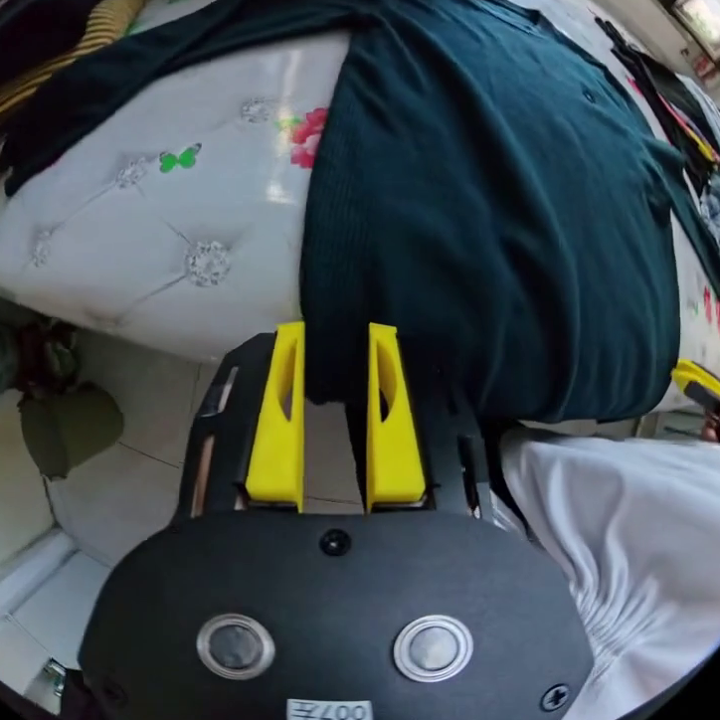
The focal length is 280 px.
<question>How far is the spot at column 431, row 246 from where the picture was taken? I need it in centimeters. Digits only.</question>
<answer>18.0</answer>
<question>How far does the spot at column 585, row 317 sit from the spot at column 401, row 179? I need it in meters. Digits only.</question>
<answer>0.205</answer>
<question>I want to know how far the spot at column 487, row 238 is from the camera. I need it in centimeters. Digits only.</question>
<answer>18.7</answer>
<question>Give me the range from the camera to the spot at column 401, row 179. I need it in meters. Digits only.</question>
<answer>0.180</answer>
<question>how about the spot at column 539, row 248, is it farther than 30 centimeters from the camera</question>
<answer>no</answer>
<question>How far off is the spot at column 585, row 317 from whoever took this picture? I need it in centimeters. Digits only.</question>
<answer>21.0</answer>
